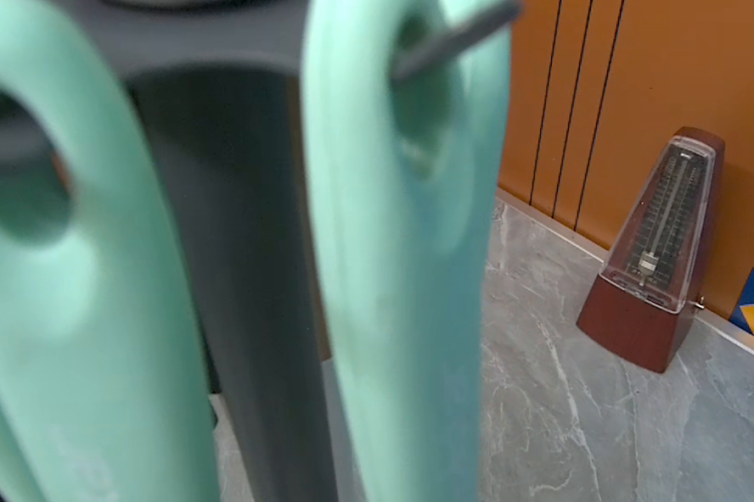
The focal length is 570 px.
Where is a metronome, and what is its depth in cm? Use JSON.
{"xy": [641, 303], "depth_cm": 52.0}
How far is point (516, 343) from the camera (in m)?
0.565
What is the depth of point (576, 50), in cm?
62.8
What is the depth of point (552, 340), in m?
0.569
